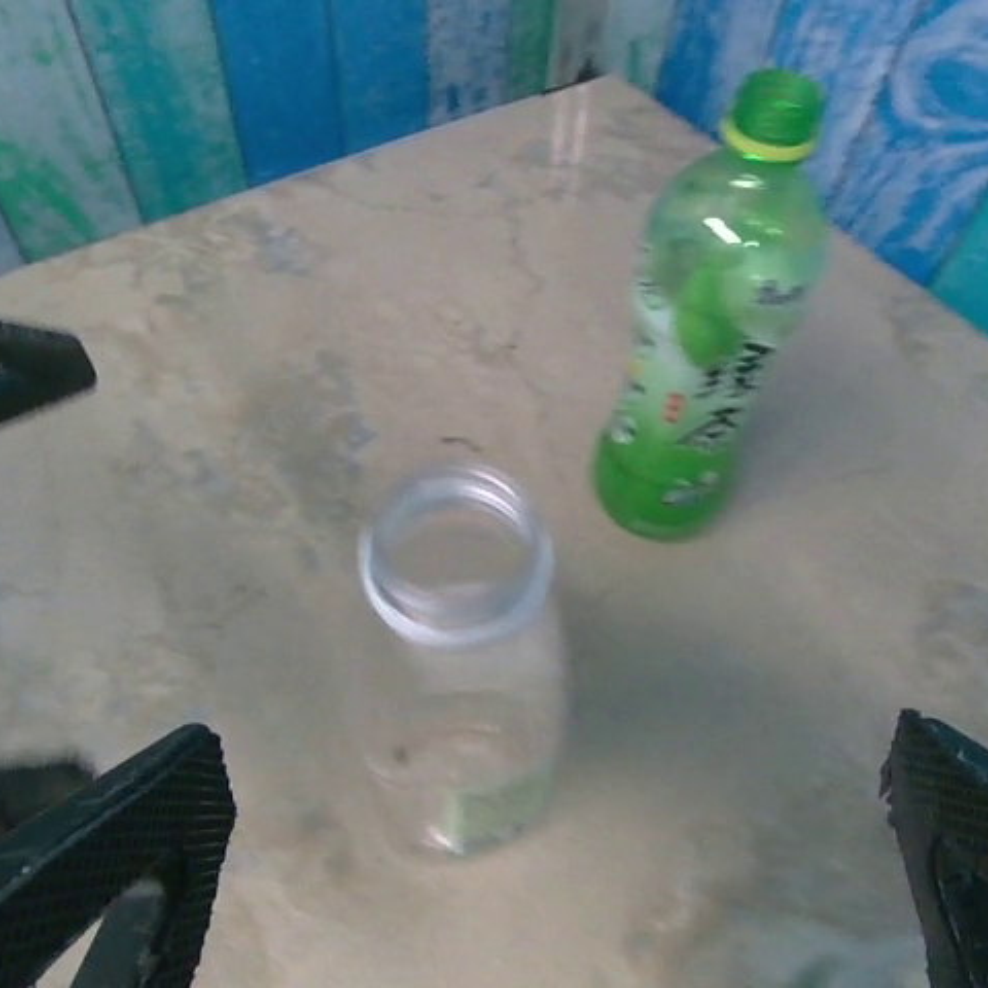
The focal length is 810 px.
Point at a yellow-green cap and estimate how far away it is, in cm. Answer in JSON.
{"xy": [772, 122], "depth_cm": 24.8}
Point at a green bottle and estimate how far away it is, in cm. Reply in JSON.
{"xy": [731, 262], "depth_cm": 27.1}
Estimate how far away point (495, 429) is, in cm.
44.0
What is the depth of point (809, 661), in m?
0.376
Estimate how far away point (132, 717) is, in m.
0.333
